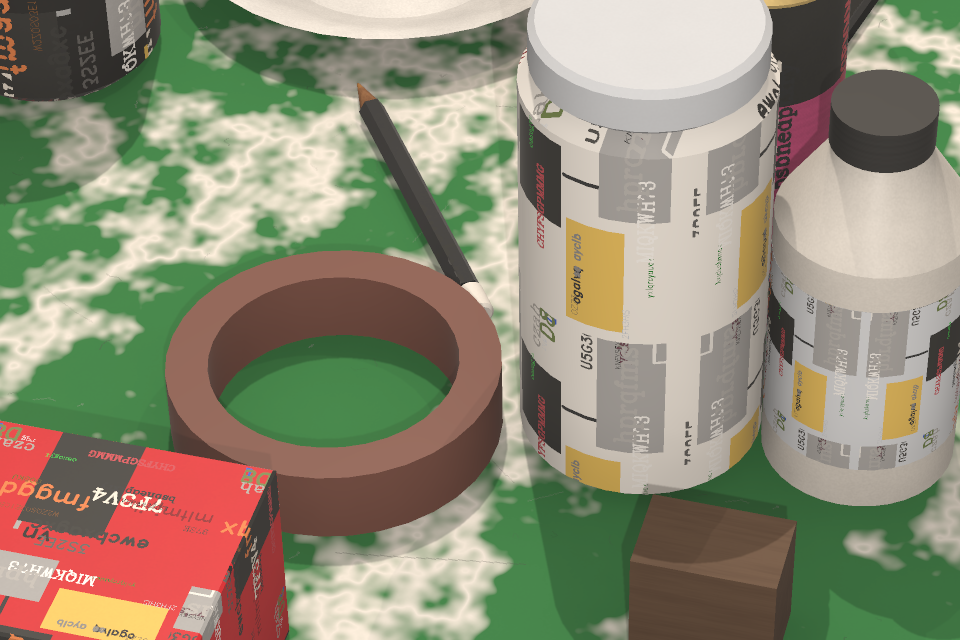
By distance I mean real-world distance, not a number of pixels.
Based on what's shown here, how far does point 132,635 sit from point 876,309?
230 mm

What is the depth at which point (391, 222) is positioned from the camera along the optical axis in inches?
42.51

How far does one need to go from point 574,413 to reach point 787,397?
0.206ft

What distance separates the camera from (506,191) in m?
1.091

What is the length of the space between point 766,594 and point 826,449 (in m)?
0.075

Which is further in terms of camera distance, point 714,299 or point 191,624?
point 714,299

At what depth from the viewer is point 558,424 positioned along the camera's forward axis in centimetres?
97.1

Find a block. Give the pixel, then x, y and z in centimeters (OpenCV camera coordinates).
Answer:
[710, 573], at (6.3, 7.0, 90.8)

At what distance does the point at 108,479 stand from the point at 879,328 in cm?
22.0

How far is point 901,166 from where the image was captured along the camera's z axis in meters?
0.911

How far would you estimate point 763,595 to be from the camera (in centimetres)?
90.6

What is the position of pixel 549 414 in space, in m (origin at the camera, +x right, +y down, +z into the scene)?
(0.020, 0.028, 0.972)

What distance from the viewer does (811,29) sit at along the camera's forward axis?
957 millimetres

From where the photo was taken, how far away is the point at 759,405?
0.987m

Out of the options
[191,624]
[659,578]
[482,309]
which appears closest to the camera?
[191,624]

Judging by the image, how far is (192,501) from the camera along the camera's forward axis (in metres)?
0.892

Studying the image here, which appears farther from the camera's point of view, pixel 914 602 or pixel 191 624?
pixel 914 602

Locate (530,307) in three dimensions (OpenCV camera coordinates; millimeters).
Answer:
(15, -4, 955)
